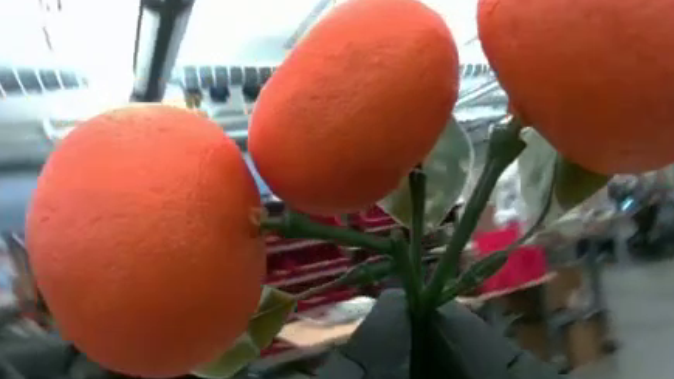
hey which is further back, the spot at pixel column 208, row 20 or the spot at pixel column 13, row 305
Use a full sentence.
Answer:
Of the spot at pixel column 208, row 20 and the spot at pixel column 13, row 305, the more distant from the viewpoint is the spot at pixel column 208, row 20.
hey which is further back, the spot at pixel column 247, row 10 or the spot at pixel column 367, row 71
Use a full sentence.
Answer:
Of the spot at pixel column 247, row 10 and the spot at pixel column 367, row 71, the more distant from the viewpoint is the spot at pixel column 247, row 10.
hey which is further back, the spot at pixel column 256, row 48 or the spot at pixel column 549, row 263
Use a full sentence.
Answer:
Of the spot at pixel column 256, row 48 and the spot at pixel column 549, row 263, the more distant from the viewpoint is the spot at pixel column 256, row 48.
